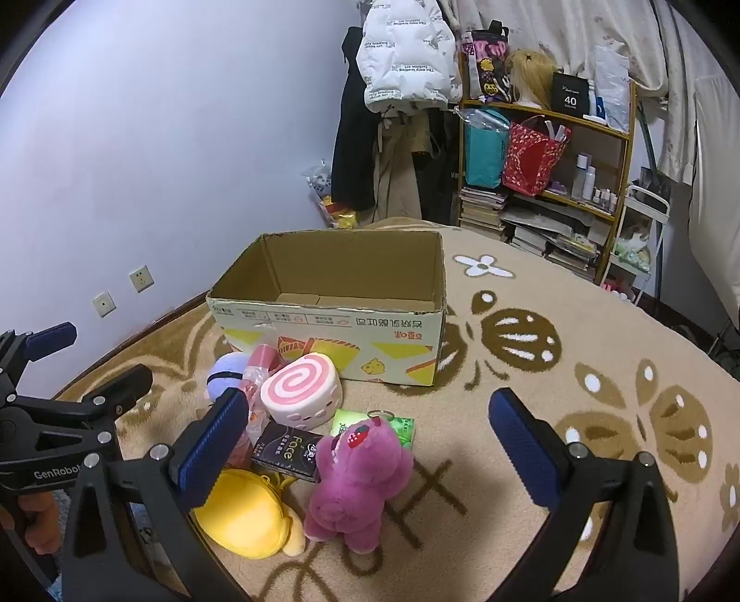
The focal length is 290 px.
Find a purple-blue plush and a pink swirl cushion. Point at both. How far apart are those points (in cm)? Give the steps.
Purple-blue plush: pixel (227, 373), depth: about 27.2 cm
Pink swirl cushion: pixel (301, 389), depth: about 25.4 cm
Difference across the image: about 8.8 cm
Depth difference = 27.2 - 25.4 = 1.8 cm
Straight-line distance = sqrt(difference across the image^2 + depth difference^2) = sqrt(8.8^2 + 1.8^2) = 9.0 cm
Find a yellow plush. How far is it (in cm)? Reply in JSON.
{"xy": [245, 510], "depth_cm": 16.8}
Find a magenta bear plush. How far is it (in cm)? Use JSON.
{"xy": [356, 482], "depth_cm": 17.9}
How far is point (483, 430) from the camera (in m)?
0.254
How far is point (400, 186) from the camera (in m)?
1.156
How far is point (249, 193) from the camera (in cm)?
107.1
